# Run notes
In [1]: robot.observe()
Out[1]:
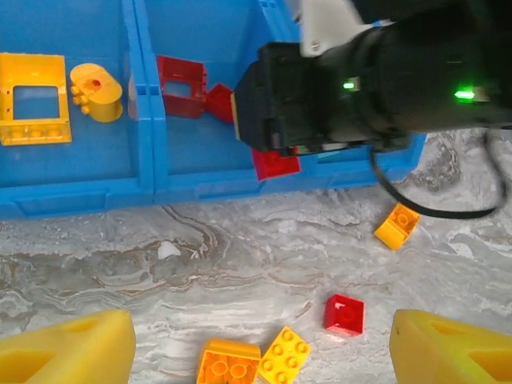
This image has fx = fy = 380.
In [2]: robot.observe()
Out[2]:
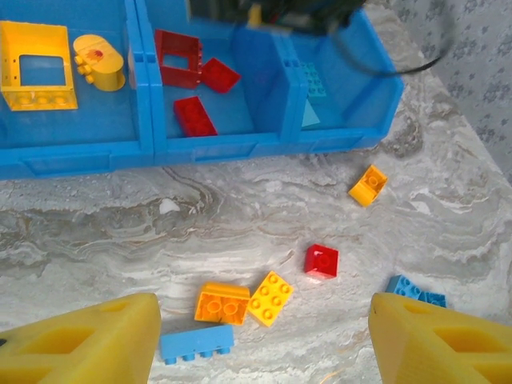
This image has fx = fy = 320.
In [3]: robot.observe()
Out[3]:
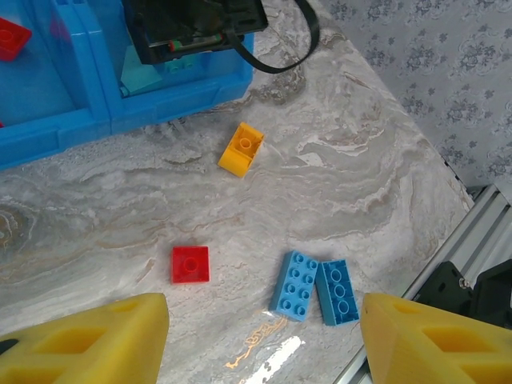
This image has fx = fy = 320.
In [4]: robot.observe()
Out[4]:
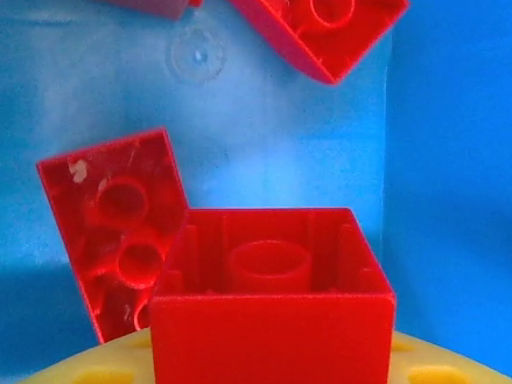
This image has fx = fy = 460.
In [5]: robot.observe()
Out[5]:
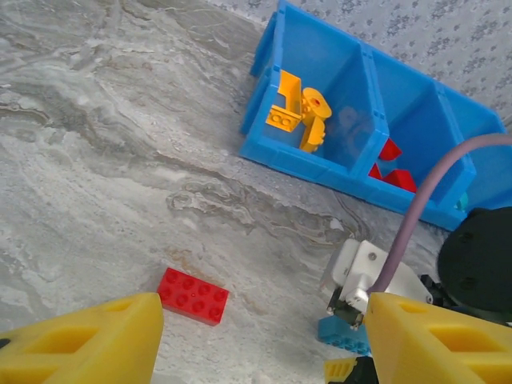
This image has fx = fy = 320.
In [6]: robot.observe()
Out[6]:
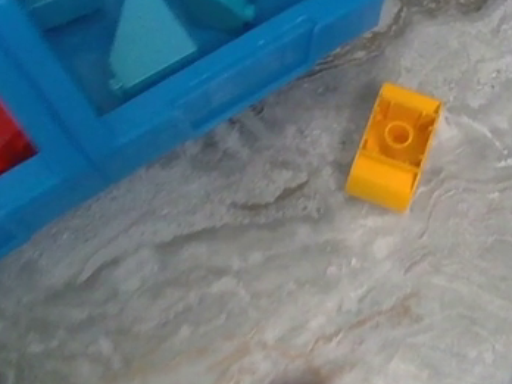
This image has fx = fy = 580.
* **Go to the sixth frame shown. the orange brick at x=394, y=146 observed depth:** 27 cm
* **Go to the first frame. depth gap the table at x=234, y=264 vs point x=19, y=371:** 31 cm
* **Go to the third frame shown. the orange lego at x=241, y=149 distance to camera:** 34 cm
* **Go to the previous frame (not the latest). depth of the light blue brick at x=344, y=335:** 31 cm
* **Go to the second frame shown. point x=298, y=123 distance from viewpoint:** 36 cm
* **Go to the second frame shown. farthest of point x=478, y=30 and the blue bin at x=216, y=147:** point x=478, y=30
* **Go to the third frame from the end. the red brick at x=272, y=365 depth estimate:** 6 cm
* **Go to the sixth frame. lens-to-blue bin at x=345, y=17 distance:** 26 cm
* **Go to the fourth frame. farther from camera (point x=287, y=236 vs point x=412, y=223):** point x=412, y=223
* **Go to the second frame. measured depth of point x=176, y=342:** 27 cm
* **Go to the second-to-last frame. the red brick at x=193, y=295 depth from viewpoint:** 29 cm
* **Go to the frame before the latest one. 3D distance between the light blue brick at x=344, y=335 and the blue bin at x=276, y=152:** 21 cm
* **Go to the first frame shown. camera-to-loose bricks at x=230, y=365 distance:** 31 cm
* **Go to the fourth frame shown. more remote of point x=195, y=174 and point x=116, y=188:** point x=195, y=174
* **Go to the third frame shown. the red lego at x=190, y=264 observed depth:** 28 cm
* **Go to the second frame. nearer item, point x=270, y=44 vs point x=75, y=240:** point x=75, y=240
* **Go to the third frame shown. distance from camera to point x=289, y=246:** 35 cm
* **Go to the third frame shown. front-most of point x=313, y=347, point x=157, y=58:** point x=157, y=58
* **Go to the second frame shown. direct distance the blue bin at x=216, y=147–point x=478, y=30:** 62 cm
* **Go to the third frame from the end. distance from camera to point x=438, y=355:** 7 cm
